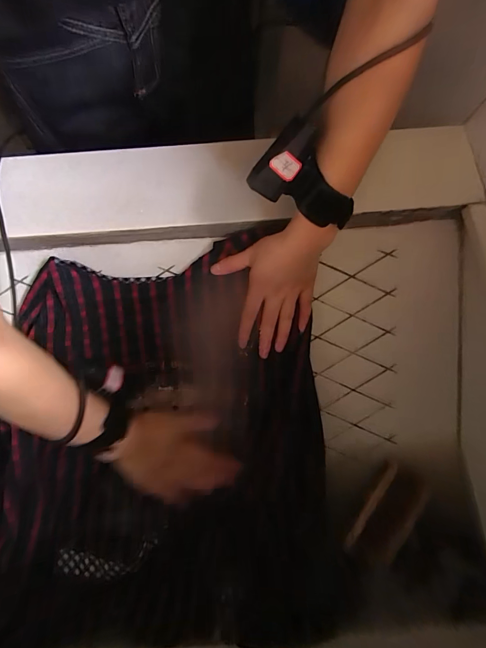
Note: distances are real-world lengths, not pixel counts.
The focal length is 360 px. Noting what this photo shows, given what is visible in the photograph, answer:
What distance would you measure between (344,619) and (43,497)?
375mm

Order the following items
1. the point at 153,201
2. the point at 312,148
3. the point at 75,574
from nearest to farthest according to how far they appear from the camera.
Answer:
the point at 312,148 → the point at 153,201 → the point at 75,574

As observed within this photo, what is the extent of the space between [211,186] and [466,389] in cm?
40.1

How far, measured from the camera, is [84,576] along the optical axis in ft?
1.42

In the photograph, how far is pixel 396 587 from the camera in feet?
1.54

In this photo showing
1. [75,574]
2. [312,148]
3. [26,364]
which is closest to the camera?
[26,364]

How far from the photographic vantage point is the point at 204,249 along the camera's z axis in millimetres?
421

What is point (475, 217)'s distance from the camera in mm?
402

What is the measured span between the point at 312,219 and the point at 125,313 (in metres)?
0.25

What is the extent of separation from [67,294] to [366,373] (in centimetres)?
38.3

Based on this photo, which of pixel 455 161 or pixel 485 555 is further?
pixel 485 555

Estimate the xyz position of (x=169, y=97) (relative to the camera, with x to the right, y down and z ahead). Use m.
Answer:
(-0.098, -0.300, 0.437)

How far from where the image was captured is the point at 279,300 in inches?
16.77

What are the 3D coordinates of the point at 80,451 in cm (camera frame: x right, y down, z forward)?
(-21.0, 15.9, 45.5)

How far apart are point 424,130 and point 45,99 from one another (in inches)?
17.83

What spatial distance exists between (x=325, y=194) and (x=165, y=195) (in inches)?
7.13

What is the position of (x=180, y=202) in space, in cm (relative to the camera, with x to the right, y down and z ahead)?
(-7.2, -14.0, 39.0)

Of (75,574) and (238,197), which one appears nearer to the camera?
(238,197)

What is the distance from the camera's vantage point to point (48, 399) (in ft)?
0.95

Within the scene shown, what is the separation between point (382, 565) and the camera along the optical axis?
1.557 ft

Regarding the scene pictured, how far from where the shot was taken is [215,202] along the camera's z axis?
15.37 inches

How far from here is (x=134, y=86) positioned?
1.245 feet
